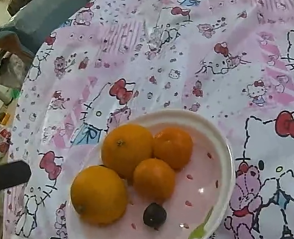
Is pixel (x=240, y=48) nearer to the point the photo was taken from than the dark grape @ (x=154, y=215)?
nope
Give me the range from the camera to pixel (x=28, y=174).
178 mm
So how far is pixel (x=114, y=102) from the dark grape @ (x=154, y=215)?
209 mm
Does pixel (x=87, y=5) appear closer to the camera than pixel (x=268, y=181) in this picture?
nope
